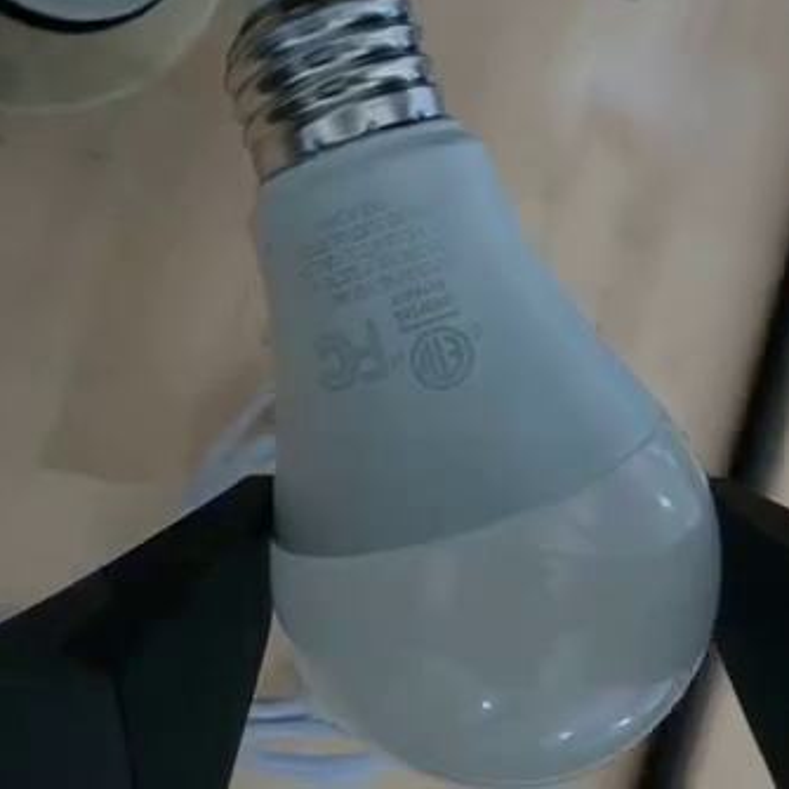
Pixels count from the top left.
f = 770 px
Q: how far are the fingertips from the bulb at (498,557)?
I estimate 27 mm.
